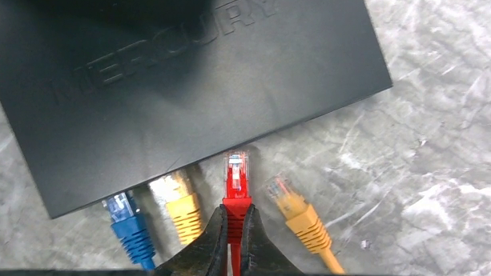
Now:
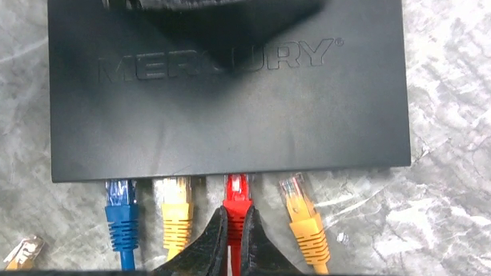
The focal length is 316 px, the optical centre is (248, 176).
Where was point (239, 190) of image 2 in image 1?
moved
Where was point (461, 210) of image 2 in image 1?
[469, 186]
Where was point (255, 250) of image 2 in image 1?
on the gripper
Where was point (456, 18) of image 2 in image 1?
out of view
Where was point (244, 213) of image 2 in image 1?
moved
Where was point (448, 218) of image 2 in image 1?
[458, 197]
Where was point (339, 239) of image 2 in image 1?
[363, 246]
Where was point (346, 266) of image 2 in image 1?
[376, 268]
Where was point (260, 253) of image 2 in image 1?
on the gripper
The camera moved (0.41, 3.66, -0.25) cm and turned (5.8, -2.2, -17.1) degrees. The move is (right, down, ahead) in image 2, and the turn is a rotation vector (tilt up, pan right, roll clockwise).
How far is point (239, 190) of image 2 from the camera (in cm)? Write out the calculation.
Match in image 1: it moved, so can't triangulate
Estimated depth ≈ 14.5 cm
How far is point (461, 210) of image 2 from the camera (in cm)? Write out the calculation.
Match in image 1: (469, 186)
Lens distortion: small
Without the rotation = (469, 186) rotated by (-5.8, 2.2, 17.1) degrees = (474, 288)
Shift in y = 288 - 210 = 78 px
Pixels from centre = 288 - 176 = 112 px
Depth = (focal length · move down - pixels from centre · move ahead) / shift = (316 · 3.66 - 112 · (-0.25)) / 78 = (1156.56 - (-28)) / 78 = 1184.56 / 78 = 15.2 cm
